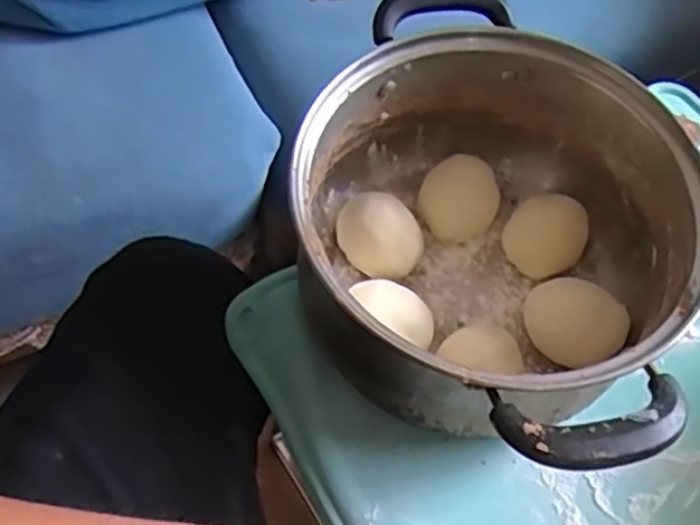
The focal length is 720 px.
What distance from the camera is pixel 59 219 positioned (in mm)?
657

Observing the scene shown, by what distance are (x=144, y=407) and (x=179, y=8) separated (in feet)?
1.54

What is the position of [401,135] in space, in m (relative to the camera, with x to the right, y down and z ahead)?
(0.041, -0.101, 0.574)

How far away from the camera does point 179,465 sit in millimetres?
451

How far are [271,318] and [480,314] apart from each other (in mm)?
158

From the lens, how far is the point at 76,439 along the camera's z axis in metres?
0.42

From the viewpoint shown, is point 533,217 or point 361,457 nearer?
point 361,457

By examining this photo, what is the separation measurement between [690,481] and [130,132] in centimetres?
56.5

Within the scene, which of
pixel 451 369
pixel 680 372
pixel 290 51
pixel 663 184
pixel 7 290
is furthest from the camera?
pixel 290 51

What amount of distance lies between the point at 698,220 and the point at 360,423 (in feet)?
0.83

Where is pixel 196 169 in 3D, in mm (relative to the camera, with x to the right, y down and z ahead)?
(-151, -92, 708)

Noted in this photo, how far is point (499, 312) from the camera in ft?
1.80

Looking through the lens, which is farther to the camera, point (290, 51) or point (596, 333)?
point (290, 51)

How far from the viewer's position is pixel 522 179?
60.4cm

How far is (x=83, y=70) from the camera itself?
2.357 ft

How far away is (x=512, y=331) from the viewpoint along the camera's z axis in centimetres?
55.1

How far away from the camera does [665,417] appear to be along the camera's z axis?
35.9cm

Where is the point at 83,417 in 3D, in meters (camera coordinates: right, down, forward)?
(-0.161, 0.094, 0.435)

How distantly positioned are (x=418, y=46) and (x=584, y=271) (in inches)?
8.84

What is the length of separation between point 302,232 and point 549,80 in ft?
0.72

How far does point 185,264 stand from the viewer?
528 millimetres

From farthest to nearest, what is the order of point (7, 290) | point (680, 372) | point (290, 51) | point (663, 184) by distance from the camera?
point (290, 51) → point (7, 290) → point (680, 372) → point (663, 184)
